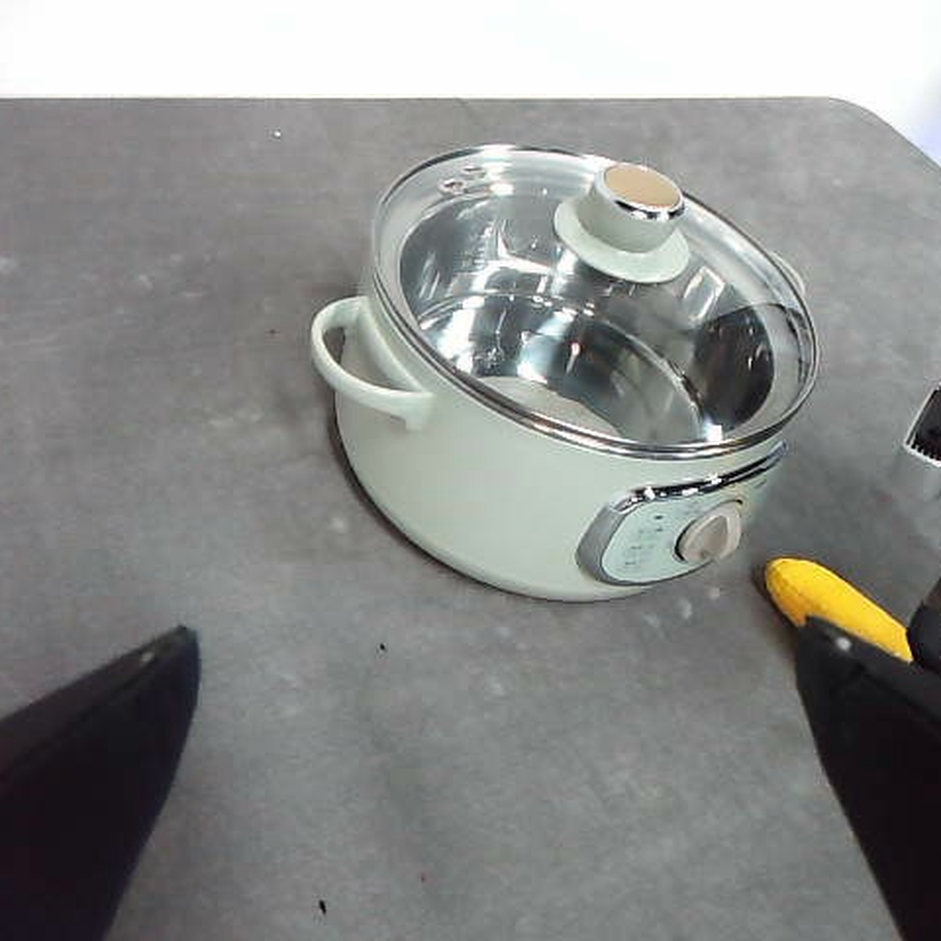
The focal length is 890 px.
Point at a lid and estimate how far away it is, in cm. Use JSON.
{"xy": [555, 344], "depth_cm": 56.2}
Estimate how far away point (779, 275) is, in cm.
50.5
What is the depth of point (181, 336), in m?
0.55
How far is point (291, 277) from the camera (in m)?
0.61
